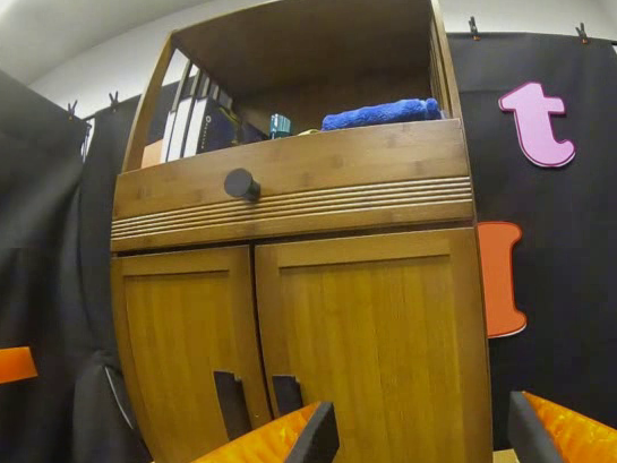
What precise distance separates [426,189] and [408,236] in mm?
68

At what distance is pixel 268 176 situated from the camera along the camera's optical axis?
1.591 feet

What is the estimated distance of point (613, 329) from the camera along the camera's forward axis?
0.647m

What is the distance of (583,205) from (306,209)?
0.760 m

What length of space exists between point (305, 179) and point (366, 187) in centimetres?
8.2

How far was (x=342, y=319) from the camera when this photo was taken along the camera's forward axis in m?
0.409

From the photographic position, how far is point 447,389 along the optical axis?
35.3 cm

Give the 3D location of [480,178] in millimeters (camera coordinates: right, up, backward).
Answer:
(431, 160, -840)

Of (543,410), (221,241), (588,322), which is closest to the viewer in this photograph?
(543,410)

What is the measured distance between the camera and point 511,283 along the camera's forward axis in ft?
2.516

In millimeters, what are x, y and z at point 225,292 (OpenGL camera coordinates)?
(-113, -89, -471)

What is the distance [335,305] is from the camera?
1.363ft

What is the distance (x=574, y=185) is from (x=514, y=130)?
238 mm

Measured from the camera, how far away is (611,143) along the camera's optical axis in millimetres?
732

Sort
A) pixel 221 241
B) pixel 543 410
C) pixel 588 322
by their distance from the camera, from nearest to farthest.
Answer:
1. pixel 543 410
2. pixel 221 241
3. pixel 588 322

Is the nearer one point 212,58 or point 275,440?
point 275,440

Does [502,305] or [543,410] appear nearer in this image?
[543,410]

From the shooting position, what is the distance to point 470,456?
32.8cm

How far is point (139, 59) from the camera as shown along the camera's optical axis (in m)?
1.612

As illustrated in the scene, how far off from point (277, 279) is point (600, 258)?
31.76 inches

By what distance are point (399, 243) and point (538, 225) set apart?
59.4 cm

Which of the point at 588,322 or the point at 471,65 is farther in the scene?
the point at 471,65

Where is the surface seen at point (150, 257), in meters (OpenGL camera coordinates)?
(-0.246, -0.041, -0.519)
